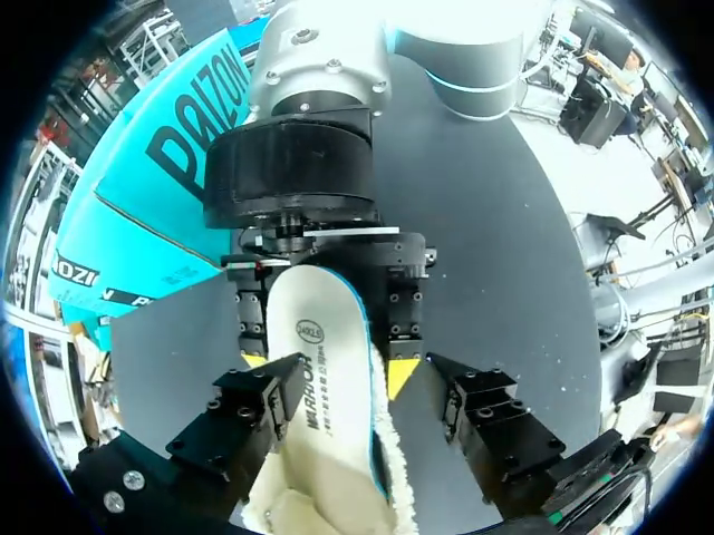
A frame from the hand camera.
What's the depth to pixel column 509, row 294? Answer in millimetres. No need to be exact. Close to 170 mm.
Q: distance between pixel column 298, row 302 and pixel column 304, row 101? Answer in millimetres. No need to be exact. 119 mm
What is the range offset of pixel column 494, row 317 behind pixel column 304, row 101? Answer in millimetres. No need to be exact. Roughly 59 mm.
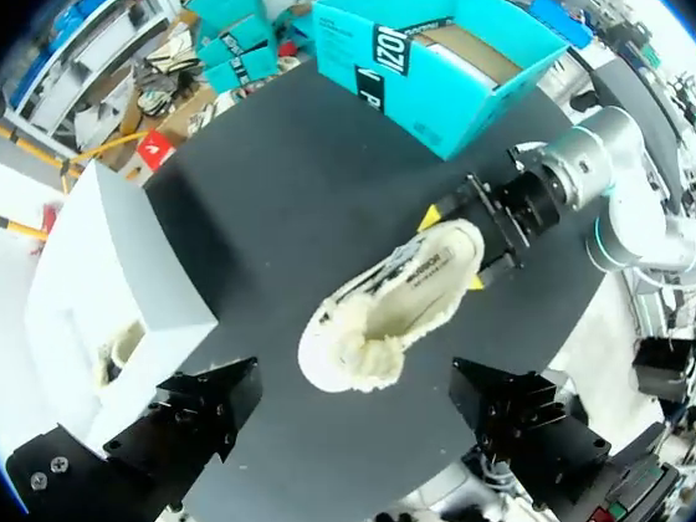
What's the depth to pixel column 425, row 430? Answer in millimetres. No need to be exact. Close to 295 mm.
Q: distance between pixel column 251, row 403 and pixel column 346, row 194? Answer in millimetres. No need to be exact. 299 mm
